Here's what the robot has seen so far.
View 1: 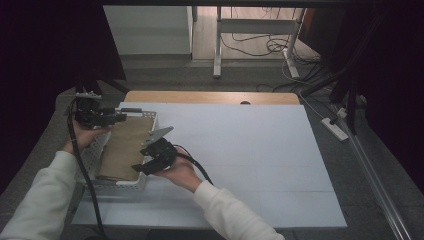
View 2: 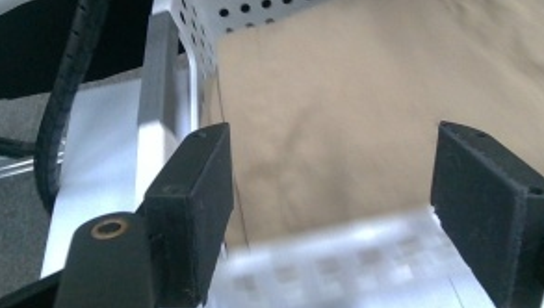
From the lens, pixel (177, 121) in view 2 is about seventeen centimetres away.
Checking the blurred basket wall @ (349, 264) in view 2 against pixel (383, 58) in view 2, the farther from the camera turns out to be pixel (383, 58) in view 2.
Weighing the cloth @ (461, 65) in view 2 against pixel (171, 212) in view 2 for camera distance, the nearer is pixel (171, 212) in view 2.
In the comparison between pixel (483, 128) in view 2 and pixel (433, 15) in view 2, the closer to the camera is pixel (483, 128) in view 2.
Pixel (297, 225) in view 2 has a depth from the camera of nineteen centimetres.
